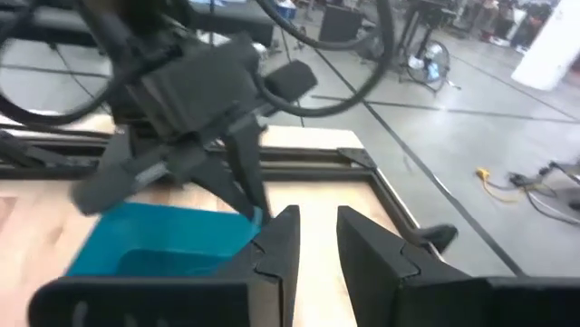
Say the move that gets the fingers lined up with the teal bin at x=149, y=241. Measure in metres.
Answer:
Left by 0.172 meters / down by 0.141 meters
how far ahead along the gripper direction is the teal bin at x=149, y=241
Measure in metres.
Answer:
0.184 meters
